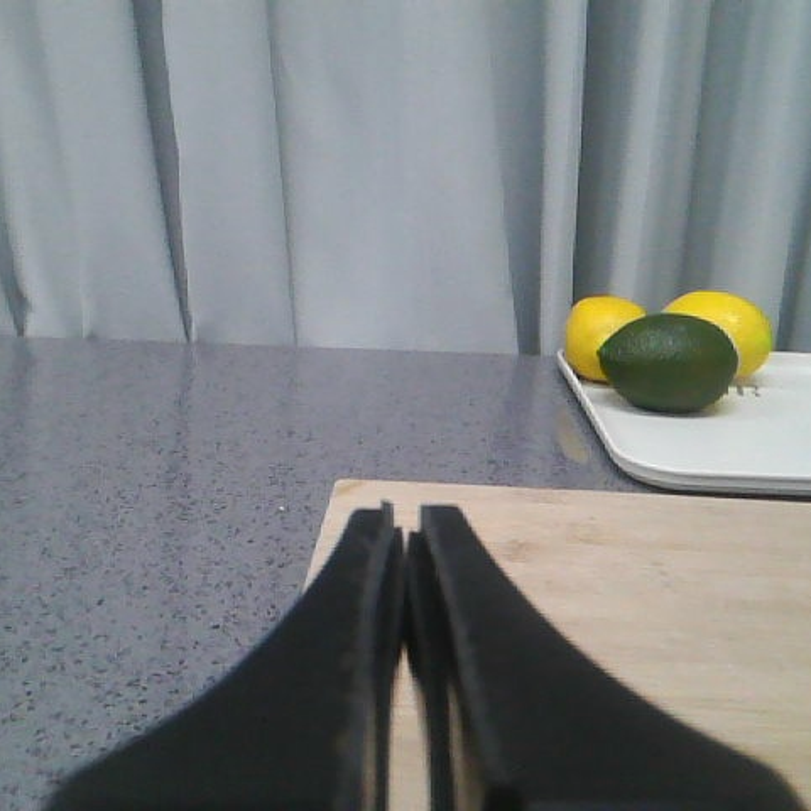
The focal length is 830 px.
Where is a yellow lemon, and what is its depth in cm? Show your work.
Position in the image: (597, 316)
Edges: (574, 369), (616, 298)
Size in the image = √((616 − 574)² + (369 − 298)²) = 82 px
Actual size ≈ 6.2 cm
Depth = focal length × actual size ÷ size in the image = 830 × 6.2 ÷ 82 = 62.8 cm
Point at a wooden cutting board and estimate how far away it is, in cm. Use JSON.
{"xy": [778, 624], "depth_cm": 28.9}
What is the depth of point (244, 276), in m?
0.683
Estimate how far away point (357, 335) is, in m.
0.706
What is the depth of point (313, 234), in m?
0.683
